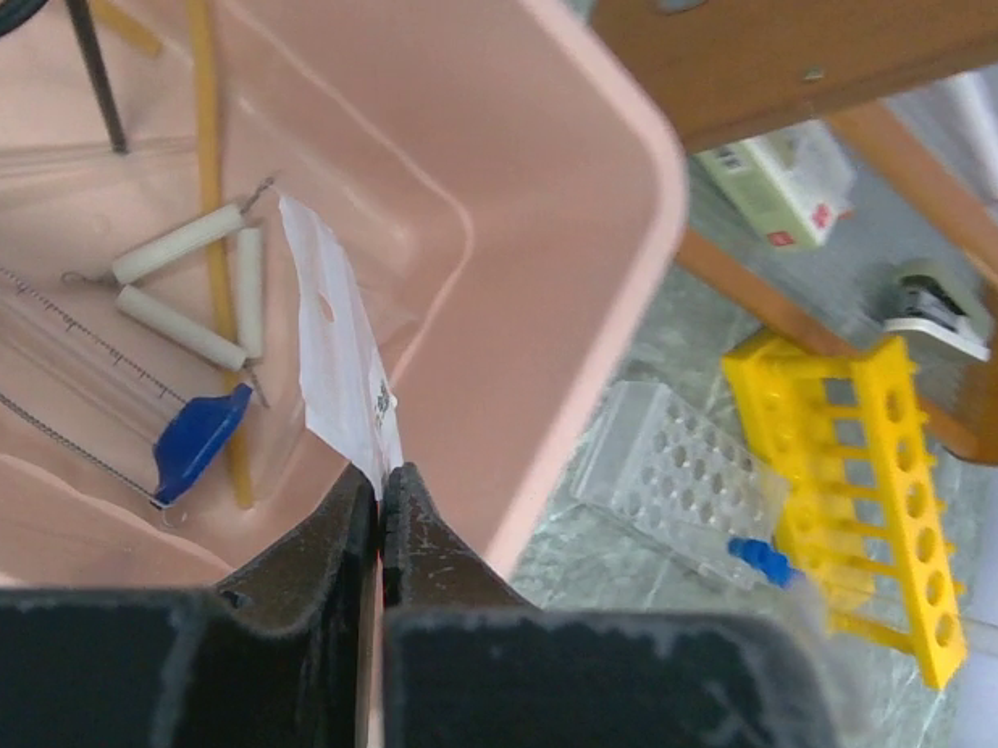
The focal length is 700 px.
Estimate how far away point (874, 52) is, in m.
0.223
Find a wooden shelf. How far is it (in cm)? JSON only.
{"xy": [832, 49], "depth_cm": 23.8}
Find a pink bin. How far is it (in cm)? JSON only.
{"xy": [541, 243], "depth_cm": 26.9}
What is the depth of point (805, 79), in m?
0.243
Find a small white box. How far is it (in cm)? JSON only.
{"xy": [784, 170], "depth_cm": 39.4}
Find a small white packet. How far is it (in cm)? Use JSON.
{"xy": [339, 348], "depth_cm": 13.8}
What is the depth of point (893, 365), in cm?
38.9
